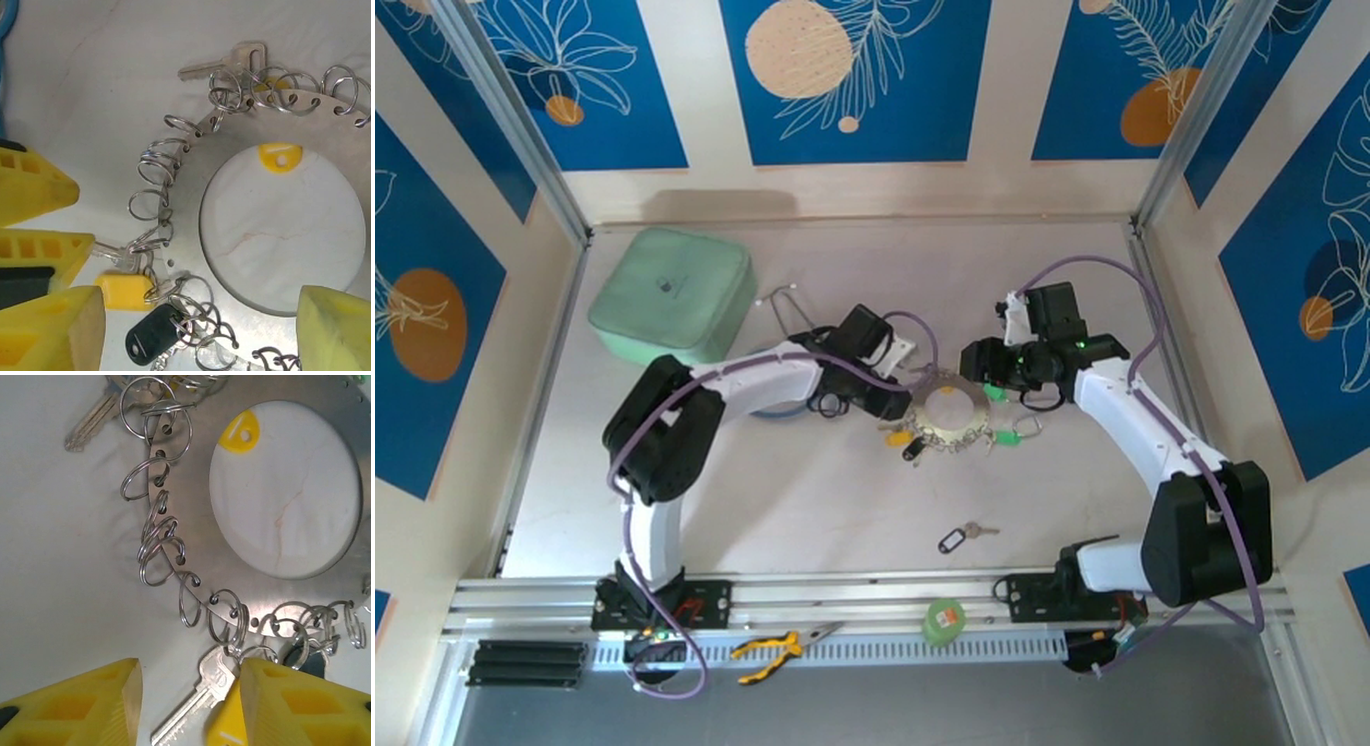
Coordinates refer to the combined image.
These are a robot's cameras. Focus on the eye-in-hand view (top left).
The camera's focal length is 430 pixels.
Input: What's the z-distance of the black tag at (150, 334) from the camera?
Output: 9.4 inches
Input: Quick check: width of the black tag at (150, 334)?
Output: 0.9 inches
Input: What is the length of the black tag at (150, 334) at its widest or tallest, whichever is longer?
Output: 1.6 inches
